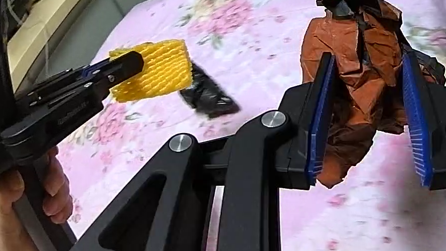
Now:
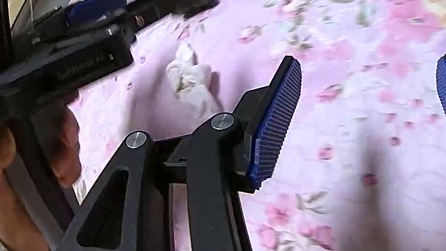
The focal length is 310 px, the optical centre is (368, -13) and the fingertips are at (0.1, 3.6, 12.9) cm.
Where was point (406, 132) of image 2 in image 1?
[395, 233]
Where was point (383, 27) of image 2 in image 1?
[382, 151]
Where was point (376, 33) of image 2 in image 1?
[376, 156]
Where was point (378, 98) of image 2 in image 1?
[375, 208]
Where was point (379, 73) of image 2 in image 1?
[377, 188]
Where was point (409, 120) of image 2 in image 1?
[398, 225]
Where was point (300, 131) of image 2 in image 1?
[312, 228]
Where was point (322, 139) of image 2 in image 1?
[330, 235]
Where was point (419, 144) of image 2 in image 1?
[405, 243]
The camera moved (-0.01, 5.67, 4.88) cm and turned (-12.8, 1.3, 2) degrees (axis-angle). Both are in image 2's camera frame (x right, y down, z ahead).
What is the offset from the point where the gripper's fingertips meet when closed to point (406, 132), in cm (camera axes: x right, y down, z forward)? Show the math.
Same point in image 1: (395, 233)
Lens distortion: too large to triangulate
Depth ~ 16.7 cm
Right of the camera ~ 2.2 cm
Down from the camera ~ 8.5 cm
From the fingertips = (right, down, depth) - fingertips = (2.2, 8.5, 16.7) - (0.1, 3.6, 12.9) = (2.1, 4.9, 3.8) cm
Would closing now pinch that exact spot? no
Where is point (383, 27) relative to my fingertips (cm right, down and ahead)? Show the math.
Same point in image 1: (382, 151)
Lens distortion: too large to triangulate
Depth ~ 22.1 cm
Right of the camera = (x - centre x) * depth / focal length = (383 - 368) * 22.1 / 310 = 1.1 cm
Down from the camera = (y - centre y) * depth / focal length = (27 - (-13)) * 22.1 / 310 = 2.9 cm
From the fingertips = (right, down, depth) - fingertips = (1.1, 2.9, 22.1) - (0.1, 3.6, 12.9) = (1.0, -0.7, 9.2) cm
Would closing now pinch that exact spot? no
